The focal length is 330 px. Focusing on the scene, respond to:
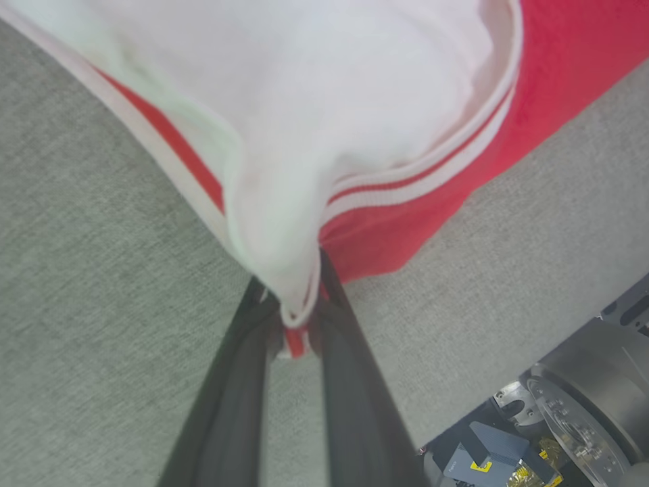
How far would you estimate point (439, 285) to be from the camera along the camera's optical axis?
0.136 meters

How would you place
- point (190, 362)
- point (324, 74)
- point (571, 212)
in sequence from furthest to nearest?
point (571, 212) → point (190, 362) → point (324, 74)

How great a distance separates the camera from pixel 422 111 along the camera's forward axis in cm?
10.2

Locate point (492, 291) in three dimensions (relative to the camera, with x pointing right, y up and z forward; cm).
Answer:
(7.2, -2.0, 14.4)

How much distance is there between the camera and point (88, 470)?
0.122m

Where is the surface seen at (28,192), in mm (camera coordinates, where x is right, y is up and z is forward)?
(-89, 15, 92)

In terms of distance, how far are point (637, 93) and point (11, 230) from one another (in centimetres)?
23.3

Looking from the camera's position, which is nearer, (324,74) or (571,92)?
(324,74)

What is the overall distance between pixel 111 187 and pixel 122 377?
0.068 m

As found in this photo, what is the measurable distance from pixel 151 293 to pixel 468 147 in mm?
117

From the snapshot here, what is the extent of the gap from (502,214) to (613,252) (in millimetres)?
70

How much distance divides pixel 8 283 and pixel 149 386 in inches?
2.26

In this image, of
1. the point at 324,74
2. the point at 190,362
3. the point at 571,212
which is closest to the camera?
the point at 324,74

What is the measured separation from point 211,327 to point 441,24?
123 millimetres

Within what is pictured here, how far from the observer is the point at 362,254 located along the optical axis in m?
0.118

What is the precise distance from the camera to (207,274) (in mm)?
110

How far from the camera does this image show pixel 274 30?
8.9 cm

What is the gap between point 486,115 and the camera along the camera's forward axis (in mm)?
107

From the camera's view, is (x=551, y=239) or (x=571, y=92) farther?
(x=551, y=239)

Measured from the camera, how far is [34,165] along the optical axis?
0.297ft

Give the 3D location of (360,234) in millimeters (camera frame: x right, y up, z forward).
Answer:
(12, 3, 113)

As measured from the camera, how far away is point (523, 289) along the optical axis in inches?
5.82

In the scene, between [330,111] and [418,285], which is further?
[418,285]
